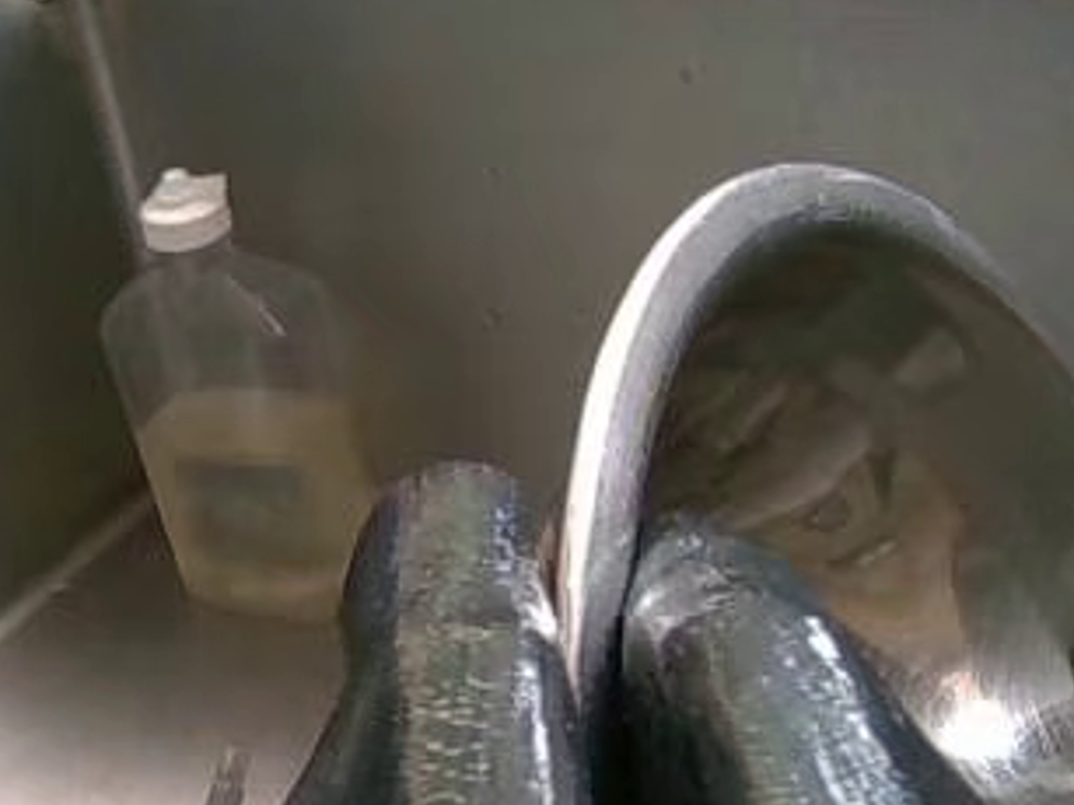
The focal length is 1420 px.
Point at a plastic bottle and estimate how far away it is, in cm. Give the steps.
Pixel: (225, 341)
Endpoints: (137, 432), (339, 364)
Span in the image = sqrt((339 - 137)**2 + (432 - 364)**2) = 213 px
Physical span ~ 7.7 cm
Distance from the camera = focal length * physical span / span in the image = 1420 * 7.7 / 213 = 51.3 cm
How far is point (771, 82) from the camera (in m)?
0.388
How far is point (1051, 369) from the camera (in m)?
0.175
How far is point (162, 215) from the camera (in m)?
0.442
